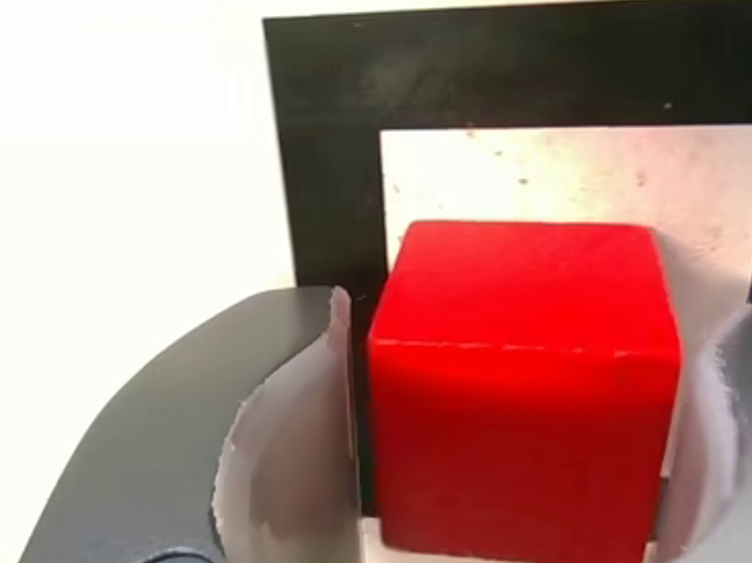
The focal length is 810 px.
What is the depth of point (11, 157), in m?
0.151
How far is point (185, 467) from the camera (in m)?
0.085
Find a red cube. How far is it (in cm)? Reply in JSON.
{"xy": [524, 354], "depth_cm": 10.2}
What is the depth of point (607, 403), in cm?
10.2
